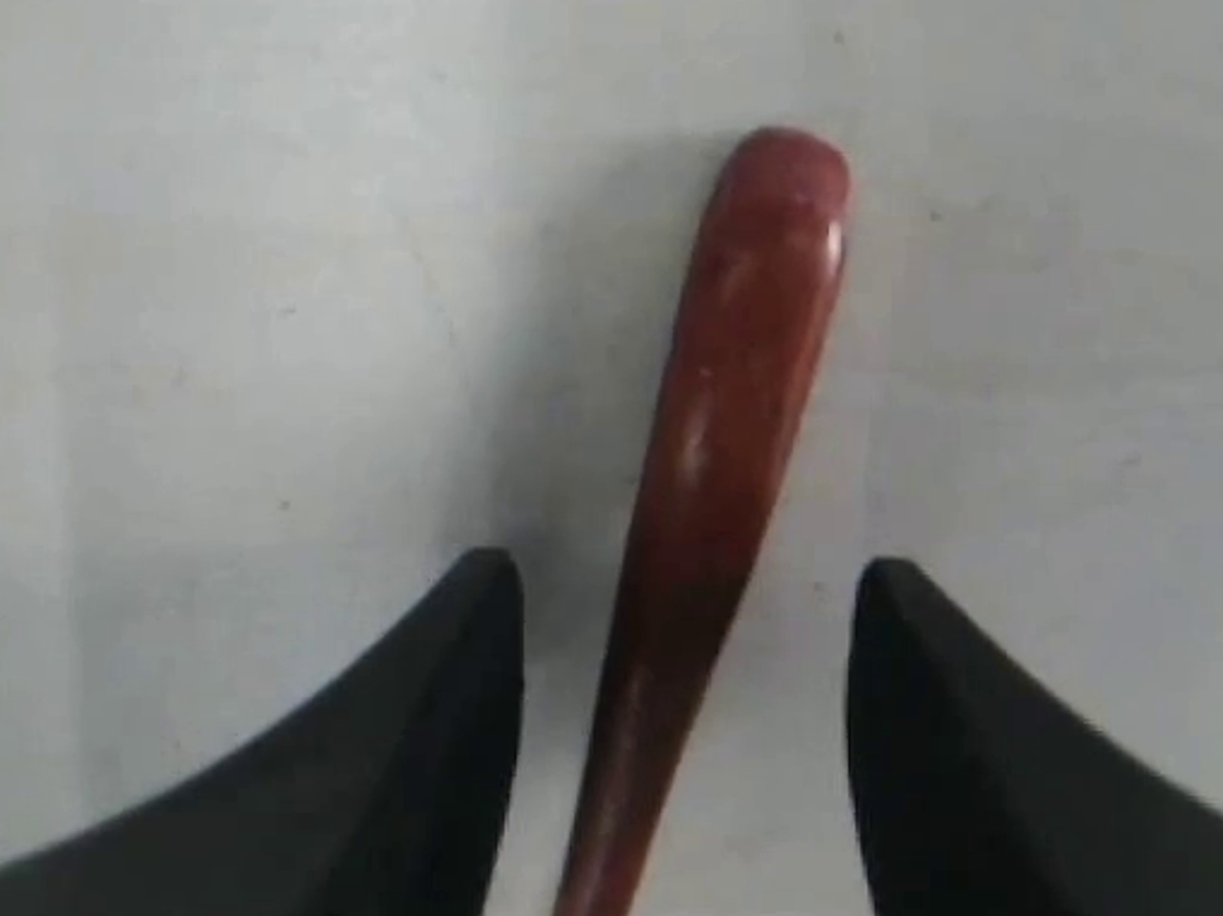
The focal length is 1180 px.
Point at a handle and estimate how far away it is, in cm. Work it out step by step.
Location: (765, 275)
Opposite edges: (628, 537), (749, 568)
Size in the image = sqrt((749 - 628)**2 + (568 - 537)**2) = 125 px
Physical size ~ 1.3 cm
Distance = focal length * physical size / size in the image = 1180 * 1.3 / 125 = 12.3 cm
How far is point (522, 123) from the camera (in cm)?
12.6
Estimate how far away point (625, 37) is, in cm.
12.5
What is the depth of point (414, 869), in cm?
7.6
